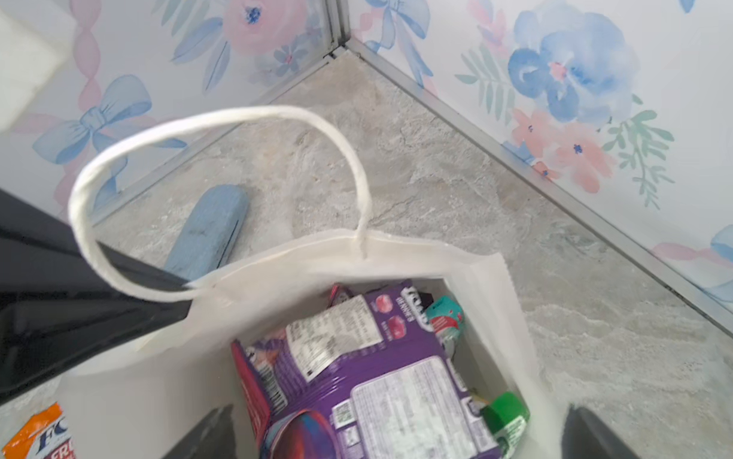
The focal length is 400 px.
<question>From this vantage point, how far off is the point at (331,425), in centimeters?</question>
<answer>Approximately 24.9 cm.</answer>
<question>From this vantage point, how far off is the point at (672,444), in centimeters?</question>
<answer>Approximately 38.8 cm.</answer>
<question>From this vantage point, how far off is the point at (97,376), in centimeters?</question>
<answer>Approximately 19.7 cm.</answer>
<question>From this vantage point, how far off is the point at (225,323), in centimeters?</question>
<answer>Approximately 24.6 cm.</answer>
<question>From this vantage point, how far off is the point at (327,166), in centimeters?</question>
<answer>Approximately 57.5 cm.</answer>
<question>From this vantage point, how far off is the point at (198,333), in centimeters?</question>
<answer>Approximately 23.7 cm.</answer>
